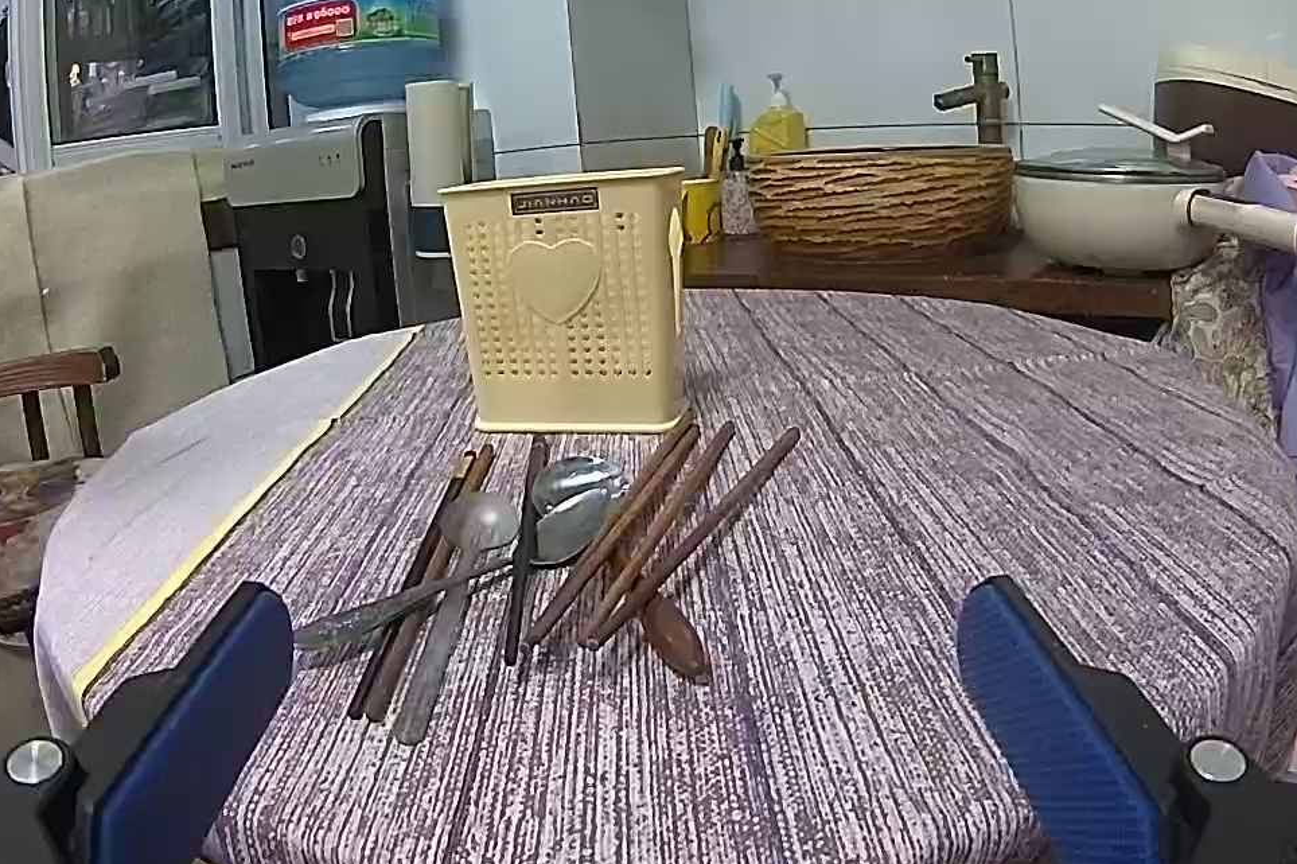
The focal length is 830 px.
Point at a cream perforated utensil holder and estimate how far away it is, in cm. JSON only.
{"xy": [571, 261], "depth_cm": 48.0}
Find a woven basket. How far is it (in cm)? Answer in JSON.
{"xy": [825, 199], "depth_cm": 99.7}
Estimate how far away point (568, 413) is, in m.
0.510
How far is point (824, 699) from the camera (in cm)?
24.1
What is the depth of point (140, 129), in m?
1.104
